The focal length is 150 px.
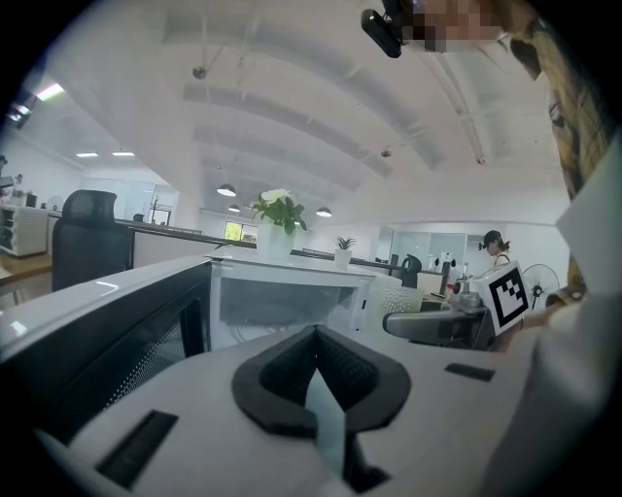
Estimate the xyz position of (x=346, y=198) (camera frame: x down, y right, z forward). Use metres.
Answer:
(-1.884, 1.179, 5.028)

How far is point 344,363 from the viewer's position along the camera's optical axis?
0.069 meters

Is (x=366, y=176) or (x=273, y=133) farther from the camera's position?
(x=366, y=176)

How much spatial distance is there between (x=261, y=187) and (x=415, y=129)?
15.774 ft

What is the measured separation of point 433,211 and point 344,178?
2740 mm

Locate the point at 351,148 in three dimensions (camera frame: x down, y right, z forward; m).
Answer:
(-2.523, 0.922, 3.105)

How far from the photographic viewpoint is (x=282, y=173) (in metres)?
4.321

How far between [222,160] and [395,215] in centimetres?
529.3

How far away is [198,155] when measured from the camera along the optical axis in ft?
10.636

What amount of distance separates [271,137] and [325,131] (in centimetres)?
132.7

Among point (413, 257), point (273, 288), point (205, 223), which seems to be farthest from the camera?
point (205, 223)

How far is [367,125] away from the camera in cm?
234.0

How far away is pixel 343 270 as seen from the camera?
329 millimetres

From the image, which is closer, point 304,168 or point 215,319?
point 215,319

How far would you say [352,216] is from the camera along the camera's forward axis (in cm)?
482.9

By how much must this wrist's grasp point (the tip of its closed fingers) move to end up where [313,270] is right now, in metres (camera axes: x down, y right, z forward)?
(-0.018, -0.008, 0.158)

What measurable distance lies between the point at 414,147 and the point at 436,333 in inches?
150.92

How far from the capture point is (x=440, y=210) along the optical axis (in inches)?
108.47

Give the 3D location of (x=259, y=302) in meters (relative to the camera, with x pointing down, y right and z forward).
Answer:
(0.181, -0.191, 0.484)

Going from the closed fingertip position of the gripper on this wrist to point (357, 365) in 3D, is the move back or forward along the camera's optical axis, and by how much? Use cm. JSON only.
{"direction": "back", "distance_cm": 4.8}

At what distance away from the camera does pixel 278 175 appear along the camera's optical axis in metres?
4.420

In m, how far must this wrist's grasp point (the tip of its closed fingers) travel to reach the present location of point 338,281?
0.192

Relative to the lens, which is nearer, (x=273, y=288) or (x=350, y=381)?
(x=350, y=381)

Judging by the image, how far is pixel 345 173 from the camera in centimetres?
408.5

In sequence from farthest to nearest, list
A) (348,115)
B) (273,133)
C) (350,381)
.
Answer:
(273,133)
(348,115)
(350,381)

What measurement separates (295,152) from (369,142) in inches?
75.41

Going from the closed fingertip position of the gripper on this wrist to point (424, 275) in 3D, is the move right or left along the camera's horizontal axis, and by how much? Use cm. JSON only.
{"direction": "right", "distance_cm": 147.5}
